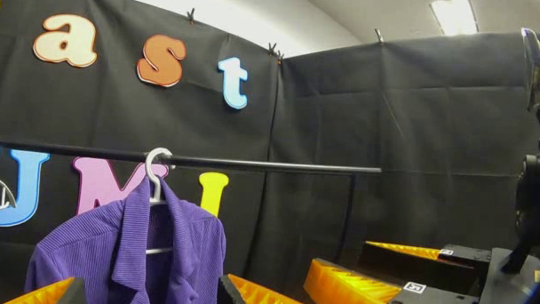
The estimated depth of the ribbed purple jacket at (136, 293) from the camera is thirty-two centimetres.
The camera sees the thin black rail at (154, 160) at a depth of forty-one centimetres.
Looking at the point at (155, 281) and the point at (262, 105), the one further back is the point at (262, 105).
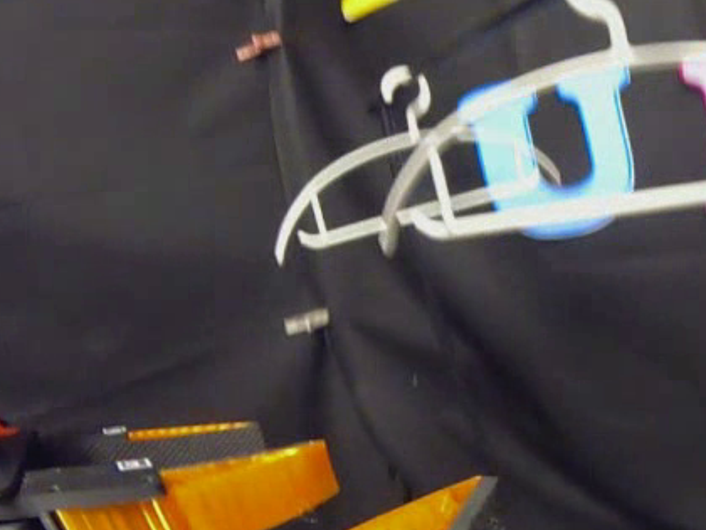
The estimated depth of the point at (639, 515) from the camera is eighty-five centimetres.
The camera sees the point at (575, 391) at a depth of eighty-seven centimetres.
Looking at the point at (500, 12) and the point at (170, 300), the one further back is the point at (170, 300).
